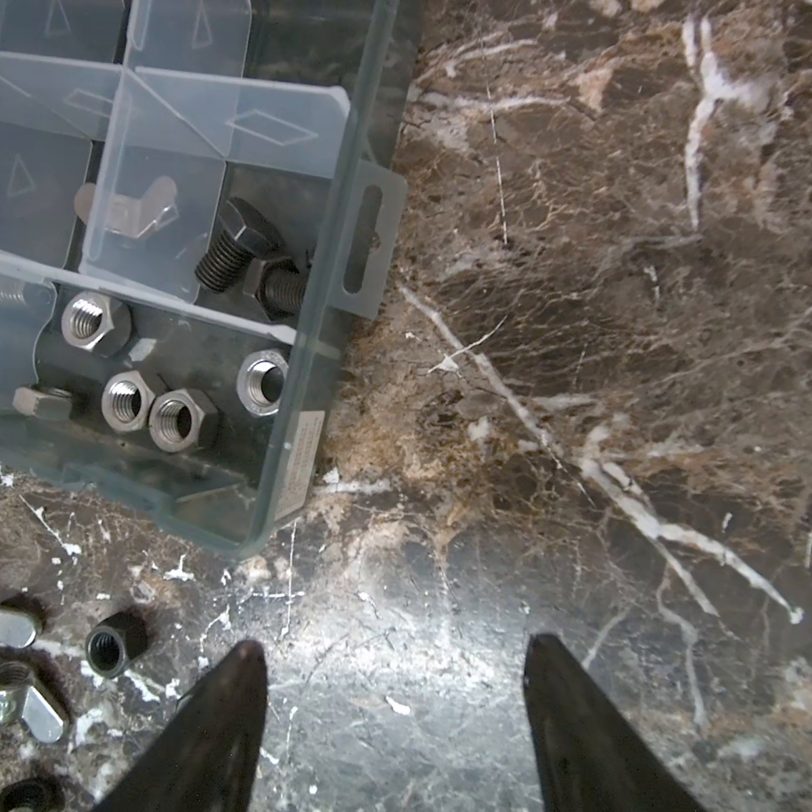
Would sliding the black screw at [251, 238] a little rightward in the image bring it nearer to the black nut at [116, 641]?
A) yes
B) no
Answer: B
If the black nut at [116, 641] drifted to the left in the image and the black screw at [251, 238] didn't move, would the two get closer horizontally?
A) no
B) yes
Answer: A
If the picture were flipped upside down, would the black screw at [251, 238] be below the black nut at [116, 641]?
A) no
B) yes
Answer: B
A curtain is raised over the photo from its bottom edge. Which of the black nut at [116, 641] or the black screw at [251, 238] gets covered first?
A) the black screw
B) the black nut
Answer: B
